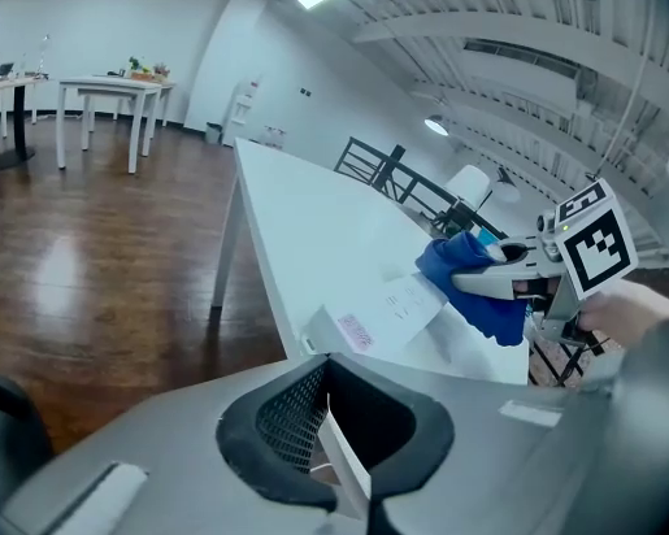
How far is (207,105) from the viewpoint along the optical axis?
6.646ft

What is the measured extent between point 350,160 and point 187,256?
3.51 metres

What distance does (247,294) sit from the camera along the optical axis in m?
0.97

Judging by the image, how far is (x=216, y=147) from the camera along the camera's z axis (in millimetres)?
2230

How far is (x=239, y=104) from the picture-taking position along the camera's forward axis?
2101 mm

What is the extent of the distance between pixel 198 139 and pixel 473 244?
11.406 ft

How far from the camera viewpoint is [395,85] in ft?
9.66

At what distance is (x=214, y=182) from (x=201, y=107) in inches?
72.99

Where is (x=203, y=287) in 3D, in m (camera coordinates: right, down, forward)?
(-0.650, 0.112, 0.857)

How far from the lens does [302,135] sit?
10.238ft

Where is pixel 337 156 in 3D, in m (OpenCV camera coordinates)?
(0.080, -2.318, 3.701)

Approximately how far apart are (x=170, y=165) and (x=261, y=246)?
2180 mm

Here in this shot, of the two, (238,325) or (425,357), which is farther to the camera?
(238,325)

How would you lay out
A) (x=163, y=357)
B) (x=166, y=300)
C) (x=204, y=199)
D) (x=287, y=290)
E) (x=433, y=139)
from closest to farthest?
(x=287, y=290)
(x=163, y=357)
(x=166, y=300)
(x=204, y=199)
(x=433, y=139)

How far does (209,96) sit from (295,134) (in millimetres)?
1605

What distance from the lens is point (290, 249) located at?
201 mm

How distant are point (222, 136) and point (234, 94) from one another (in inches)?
28.29

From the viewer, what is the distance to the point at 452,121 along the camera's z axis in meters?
3.67

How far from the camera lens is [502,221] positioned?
387.4 cm

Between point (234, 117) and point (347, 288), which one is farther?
point (234, 117)

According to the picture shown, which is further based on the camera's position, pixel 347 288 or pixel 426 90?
pixel 426 90

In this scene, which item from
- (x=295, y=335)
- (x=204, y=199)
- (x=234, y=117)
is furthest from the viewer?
(x=234, y=117)

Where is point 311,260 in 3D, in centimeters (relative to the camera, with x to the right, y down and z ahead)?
(-2.5, -0.7, 20.5)
